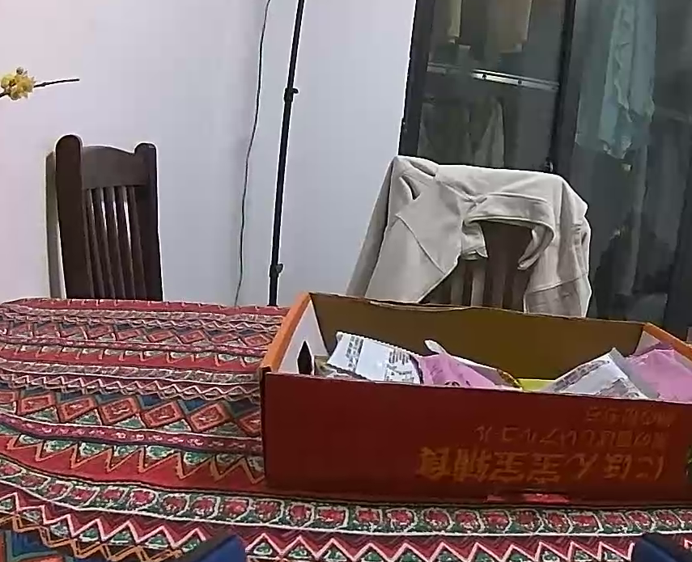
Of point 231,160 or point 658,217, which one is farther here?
point 658,217

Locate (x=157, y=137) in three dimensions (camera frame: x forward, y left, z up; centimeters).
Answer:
(128.4, 42.2, 32.9)

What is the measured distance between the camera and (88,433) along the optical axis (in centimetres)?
38.2

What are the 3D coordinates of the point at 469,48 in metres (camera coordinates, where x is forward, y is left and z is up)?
(2.148, -0.433, 0.893)

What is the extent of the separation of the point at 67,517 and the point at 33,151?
675 millimetres

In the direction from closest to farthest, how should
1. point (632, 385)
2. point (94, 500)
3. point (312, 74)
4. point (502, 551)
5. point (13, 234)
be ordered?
point (502, 551)
point (94, 500)
point (632, 385)
point (13, 234)
point (312, 74)

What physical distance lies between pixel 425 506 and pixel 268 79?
1.714 m

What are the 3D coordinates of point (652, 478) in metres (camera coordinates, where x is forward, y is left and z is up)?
(0.322, -0.187, -0.117)

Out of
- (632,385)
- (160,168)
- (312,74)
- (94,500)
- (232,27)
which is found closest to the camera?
(94,500)

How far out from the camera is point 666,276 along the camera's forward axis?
2283mm

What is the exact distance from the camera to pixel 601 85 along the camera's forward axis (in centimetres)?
225.3

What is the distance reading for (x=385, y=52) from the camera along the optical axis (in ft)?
6.389

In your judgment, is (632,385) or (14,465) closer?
(14,465)

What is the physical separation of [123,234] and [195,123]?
0.503 meters

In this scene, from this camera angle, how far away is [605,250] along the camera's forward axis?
7.871 ft

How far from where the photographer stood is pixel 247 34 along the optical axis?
68.40 inches

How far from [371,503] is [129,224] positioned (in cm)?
95.3

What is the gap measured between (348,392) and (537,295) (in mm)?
1167

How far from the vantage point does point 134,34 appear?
3.541 ft

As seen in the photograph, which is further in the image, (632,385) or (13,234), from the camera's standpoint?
(13,234)

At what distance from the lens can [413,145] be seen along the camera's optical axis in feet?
7.010

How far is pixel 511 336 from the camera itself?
536mm

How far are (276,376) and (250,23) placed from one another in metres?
1.686
